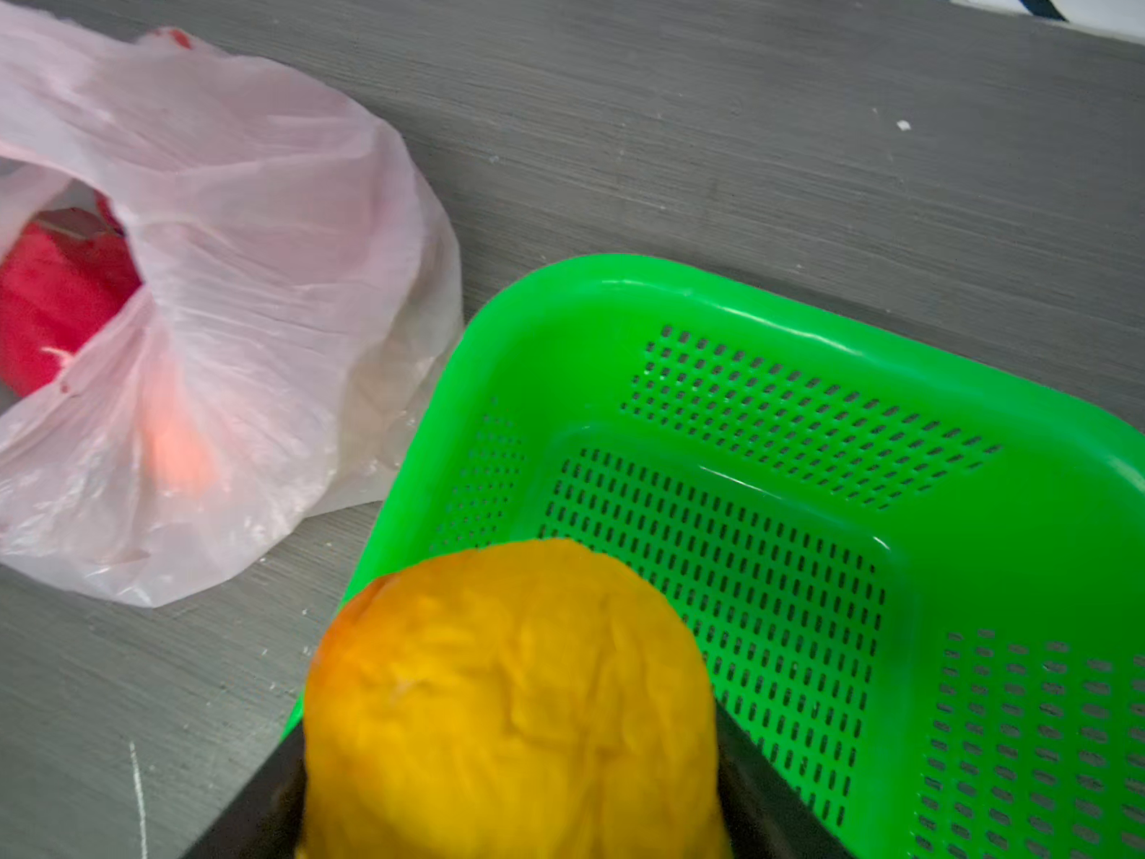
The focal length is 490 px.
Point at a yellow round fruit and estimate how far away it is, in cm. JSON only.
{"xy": [508, 701], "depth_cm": 6.5}
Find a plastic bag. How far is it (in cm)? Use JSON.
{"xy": [229, 415], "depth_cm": 17.7}
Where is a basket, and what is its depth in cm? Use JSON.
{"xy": [941, 565], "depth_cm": 22.4}
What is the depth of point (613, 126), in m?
0.318
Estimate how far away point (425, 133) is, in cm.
32.6
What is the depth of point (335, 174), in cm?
20.0
